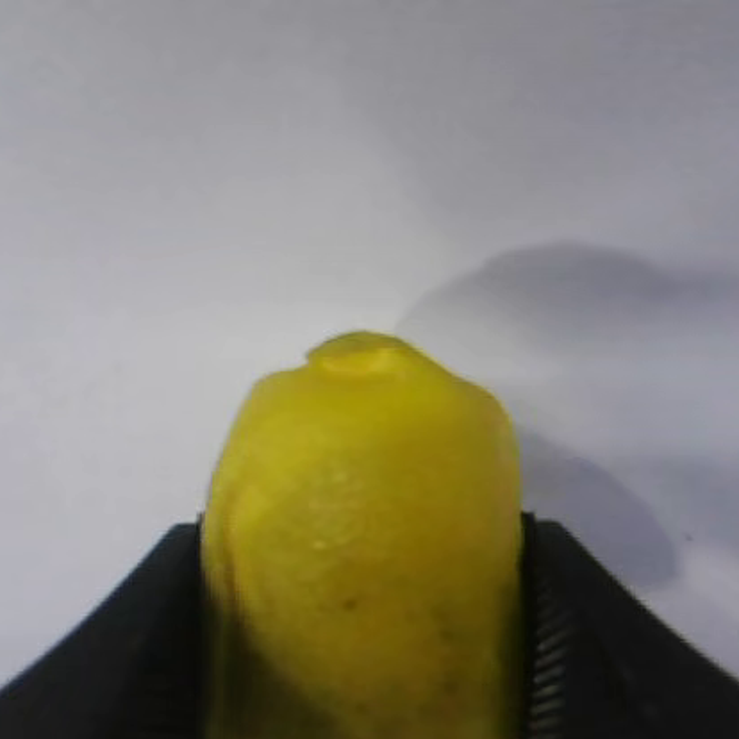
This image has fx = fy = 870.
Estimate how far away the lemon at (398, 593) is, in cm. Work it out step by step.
True size ~ 3.6 cm
Opposite edges: (208, 595), (518, 592)
Size in the image = sqrt((518 - 208)**2 + (595 - 592)**2) = 310 px
Distance from the camera = focal length * true size / size in the image = 870 * 3.6 / 310 = 10.1 cm
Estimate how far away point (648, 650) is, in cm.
8.5
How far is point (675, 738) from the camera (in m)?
0.070
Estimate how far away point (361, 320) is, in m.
0.144
